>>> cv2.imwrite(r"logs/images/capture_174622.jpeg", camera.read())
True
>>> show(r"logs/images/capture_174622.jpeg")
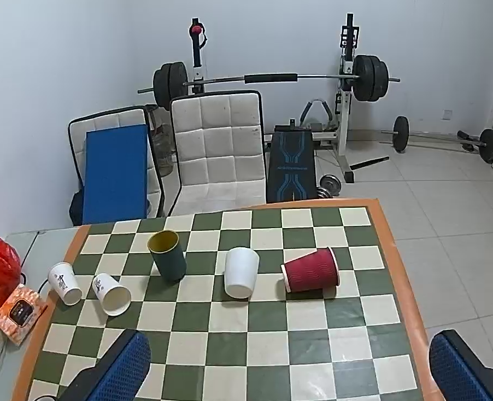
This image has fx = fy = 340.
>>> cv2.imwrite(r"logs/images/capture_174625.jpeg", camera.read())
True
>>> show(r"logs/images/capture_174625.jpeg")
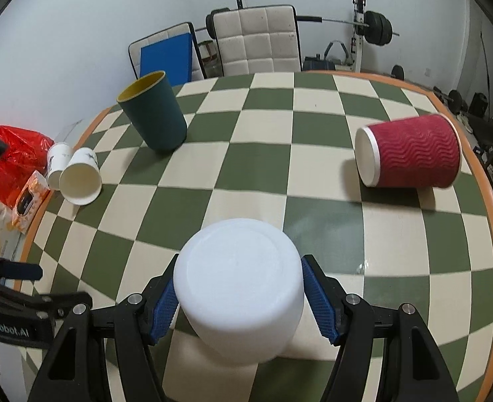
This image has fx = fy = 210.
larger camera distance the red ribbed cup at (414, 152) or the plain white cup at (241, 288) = The red ribbed cup
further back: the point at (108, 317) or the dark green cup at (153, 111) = The dark green cup at (153, 111)
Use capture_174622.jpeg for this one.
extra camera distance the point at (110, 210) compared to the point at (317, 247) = 0.55 meters
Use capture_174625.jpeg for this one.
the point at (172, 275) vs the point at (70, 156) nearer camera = The point at (172, 275)
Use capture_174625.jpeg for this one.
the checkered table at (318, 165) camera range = 0.22 meters
